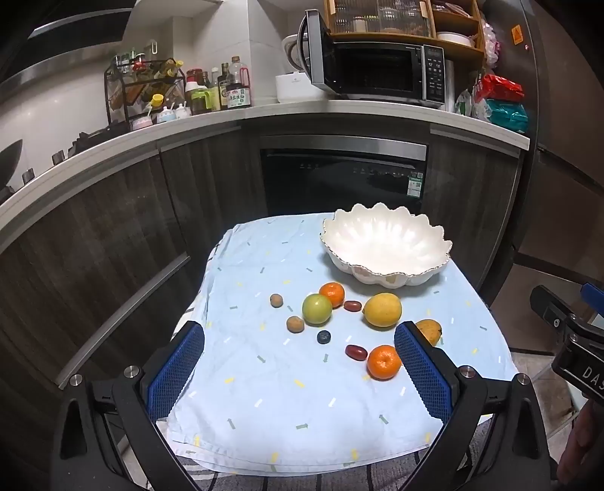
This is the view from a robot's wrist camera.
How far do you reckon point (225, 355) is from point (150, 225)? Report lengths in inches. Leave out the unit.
16.4
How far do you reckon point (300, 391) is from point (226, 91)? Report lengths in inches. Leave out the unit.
39.8
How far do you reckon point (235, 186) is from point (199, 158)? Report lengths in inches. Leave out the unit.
8.1
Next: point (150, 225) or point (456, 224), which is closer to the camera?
point (150, 225)
